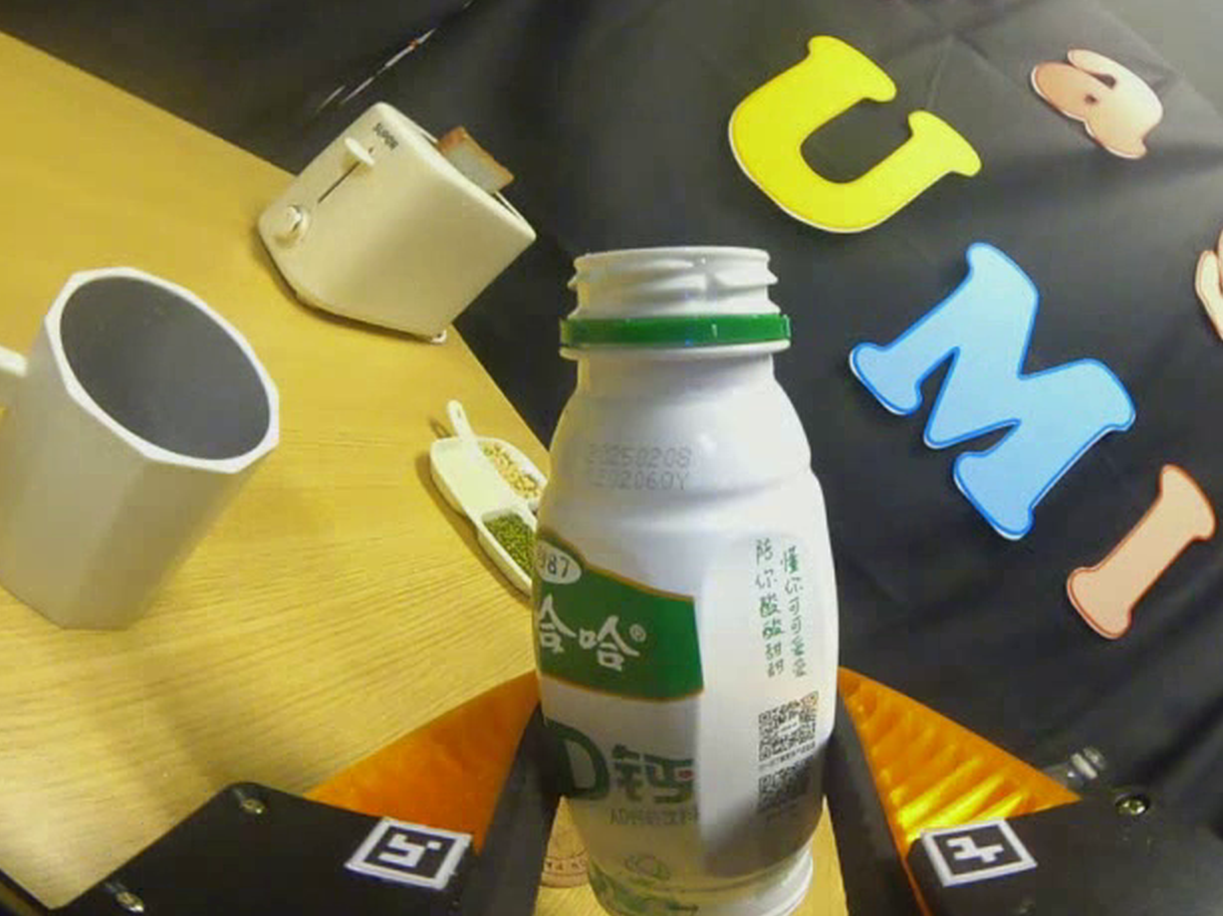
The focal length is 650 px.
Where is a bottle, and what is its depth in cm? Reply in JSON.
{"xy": [678, 594], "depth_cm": 9.4}
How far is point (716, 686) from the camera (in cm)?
9.6
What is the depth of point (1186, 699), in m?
0.749
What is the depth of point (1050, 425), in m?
0.796
